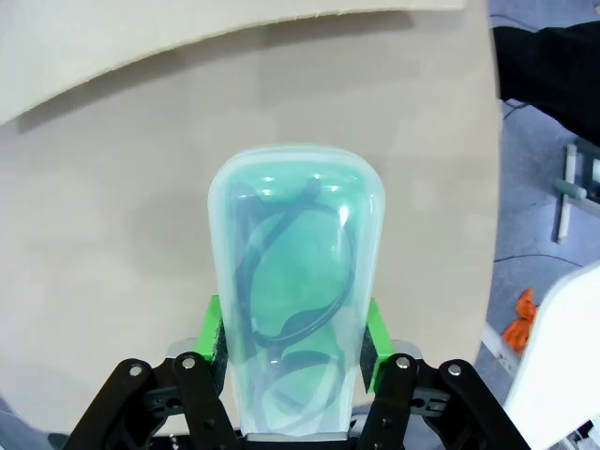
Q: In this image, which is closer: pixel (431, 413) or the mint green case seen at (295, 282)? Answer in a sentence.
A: Between pixel (431, 413) and the mint green case seen at (295, 282), the lens is nearest to pixel (431, 413).
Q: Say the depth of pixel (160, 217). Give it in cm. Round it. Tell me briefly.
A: The depth of pixel (160, 217) is 23 cm.
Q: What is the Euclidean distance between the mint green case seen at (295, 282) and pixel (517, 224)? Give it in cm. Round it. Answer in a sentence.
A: The vector from the mint green case seen at (295, 282) to pixel (517, 224) has a length of 160 cm.
